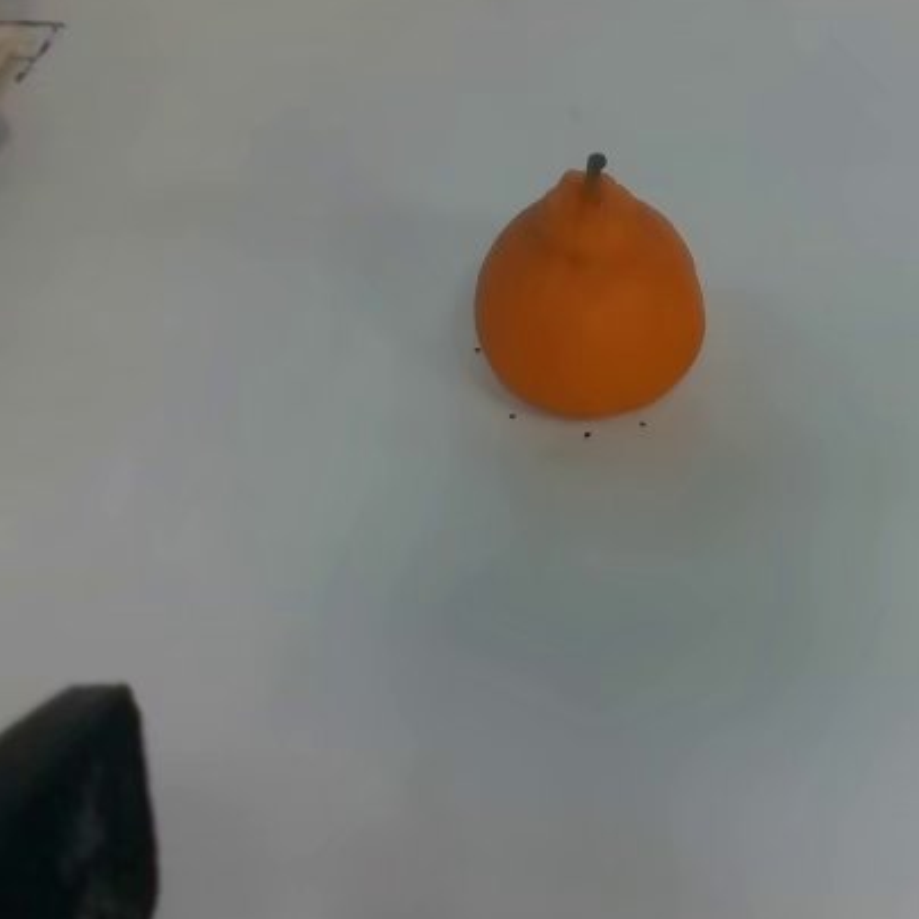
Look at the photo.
Sighting down the gripper, is the orange within 30mm of that line?
Answer: Nope
Along the approach direction, how far is the orange past the fingertips (mm)? Roughly is fine. Number only.
Answer: 323
